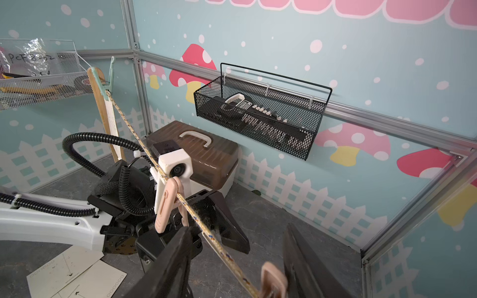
Operator: Would the gripper have to move left or right to meet the pink clothespin at (169, 203)?
Robot: Left
Operator: How far ahead, along the approach direction, is the pink clothespin at (169, 203) from the gripper fingers? (Unit: centimeters)
Robot: 7.3 cm
